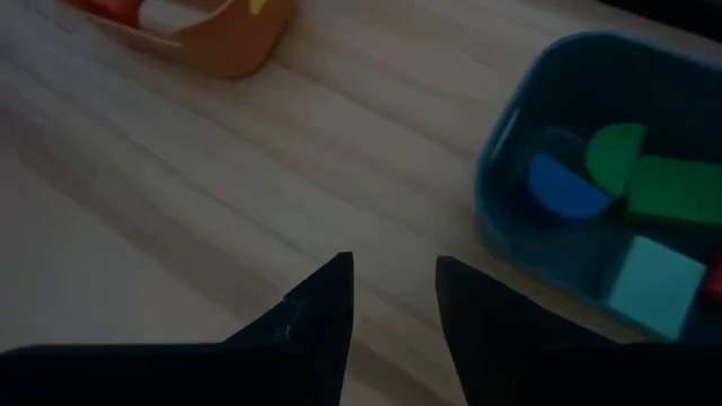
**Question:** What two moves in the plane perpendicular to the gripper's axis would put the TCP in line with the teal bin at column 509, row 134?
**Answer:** 5.3 centimeters to the right / 2.8 centimeters up

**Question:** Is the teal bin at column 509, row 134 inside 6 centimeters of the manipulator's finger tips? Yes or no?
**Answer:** no

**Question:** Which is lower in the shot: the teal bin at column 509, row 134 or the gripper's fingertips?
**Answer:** the gripper's fingertips

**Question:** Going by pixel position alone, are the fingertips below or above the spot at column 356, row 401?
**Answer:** above

